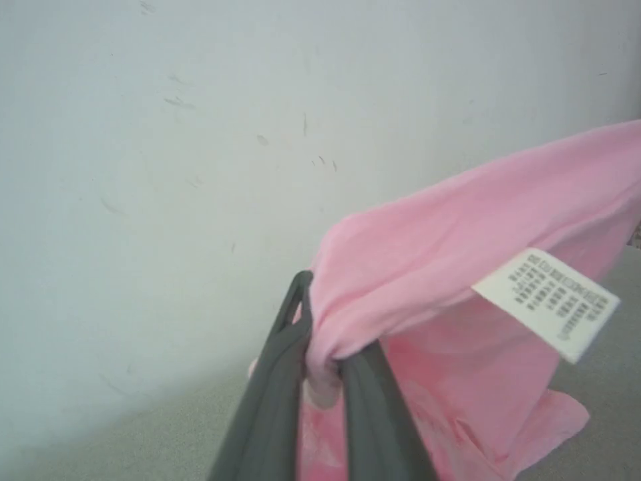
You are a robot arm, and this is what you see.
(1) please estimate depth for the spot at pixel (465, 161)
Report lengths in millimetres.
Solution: I'd estimate 600 mm.
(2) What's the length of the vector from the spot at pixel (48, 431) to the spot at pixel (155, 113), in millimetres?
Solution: They're about 502 mm apart.
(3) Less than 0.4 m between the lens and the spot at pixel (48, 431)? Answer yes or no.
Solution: No.
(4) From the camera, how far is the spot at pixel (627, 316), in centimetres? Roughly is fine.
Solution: Roughly 36 cm.
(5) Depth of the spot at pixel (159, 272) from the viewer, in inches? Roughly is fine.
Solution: Around 18 in.
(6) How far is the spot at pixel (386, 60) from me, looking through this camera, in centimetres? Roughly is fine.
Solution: 47 cm, roughly.
